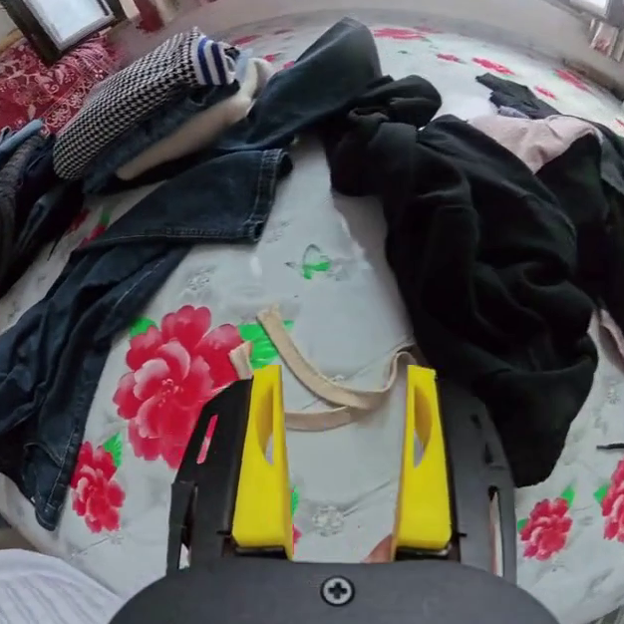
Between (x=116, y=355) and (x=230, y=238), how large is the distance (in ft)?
0.75

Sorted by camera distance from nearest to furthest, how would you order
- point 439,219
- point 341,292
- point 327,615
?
point 327,615 → point 439,219 → point 341,292

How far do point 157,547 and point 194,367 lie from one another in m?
0.23

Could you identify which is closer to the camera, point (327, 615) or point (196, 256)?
point (327, 615)

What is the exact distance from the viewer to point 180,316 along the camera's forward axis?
1.139 feet

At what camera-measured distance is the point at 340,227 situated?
36.5 cm

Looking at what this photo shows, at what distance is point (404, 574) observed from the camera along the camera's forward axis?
0.114 ft

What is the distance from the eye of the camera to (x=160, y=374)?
31.8 cm

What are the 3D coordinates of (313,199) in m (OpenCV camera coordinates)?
(0.001, -0.162, 0.394)

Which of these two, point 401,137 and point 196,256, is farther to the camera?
point 196,256

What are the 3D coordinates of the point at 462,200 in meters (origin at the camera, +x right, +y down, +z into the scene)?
(0.133, -0.108, 0.229)

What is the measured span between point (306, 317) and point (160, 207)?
0.995ft

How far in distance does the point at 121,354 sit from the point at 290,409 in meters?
0.26

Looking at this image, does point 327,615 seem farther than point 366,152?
No

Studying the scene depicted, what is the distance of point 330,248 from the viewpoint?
1.157 feet

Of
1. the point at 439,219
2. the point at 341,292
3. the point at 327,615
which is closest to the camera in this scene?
the point at 327,615

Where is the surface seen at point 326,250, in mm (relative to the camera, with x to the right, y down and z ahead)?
(17, -77, 352)

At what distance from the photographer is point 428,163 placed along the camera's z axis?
0.842 ft

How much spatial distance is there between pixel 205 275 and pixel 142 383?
0.538 ft

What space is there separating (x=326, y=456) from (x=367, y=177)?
33.5 cm

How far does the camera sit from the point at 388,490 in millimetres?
226

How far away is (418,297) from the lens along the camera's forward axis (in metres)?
0.27

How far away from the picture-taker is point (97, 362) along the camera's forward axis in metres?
0.34
